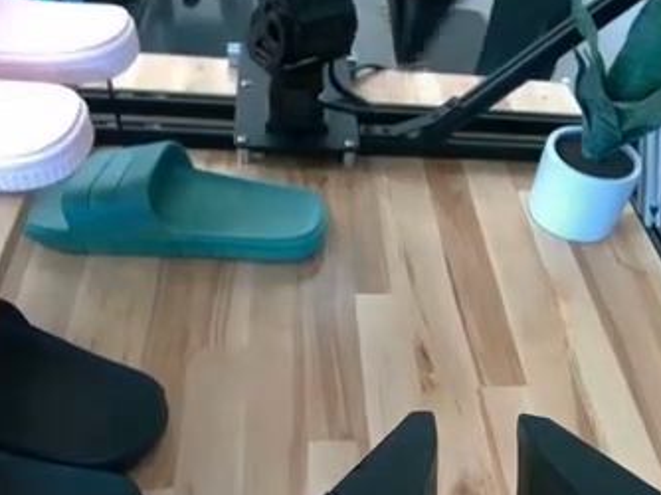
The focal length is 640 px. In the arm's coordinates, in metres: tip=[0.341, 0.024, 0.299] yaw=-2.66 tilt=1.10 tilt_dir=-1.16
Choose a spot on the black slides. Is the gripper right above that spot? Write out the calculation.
Black slides: pixel (50, 448)
Going straight down, the gripper lands: below the image
Error right in the image ~ -0.212 m
Error up in the image ~ 0.157 m
Image right, in the arm's axes = (cos(yaw), sin(yaw)) = (cos(-2.66), sin(-2.66)) = (-0.886, -0.463)
Image up, in the arm's axes = (-sin(yaw), cos(yaw)) = (0.463, -0.886)
Move = error right * image right + error up * image up = -0.212 * (-0.886, -0.463) + 0.157 * (0.463, -0.886) = (0.261, -0.041) m
Goal = tip + move = (0.341, 0.024) + (0.261, -0.041) = (0.602, -0.017) m
Length of the move = sqrt(0.261**2 + (-0.041)**2) = 0.264 m
Lined up (within 0.02 m)? 0.264 >= 0.02, so no
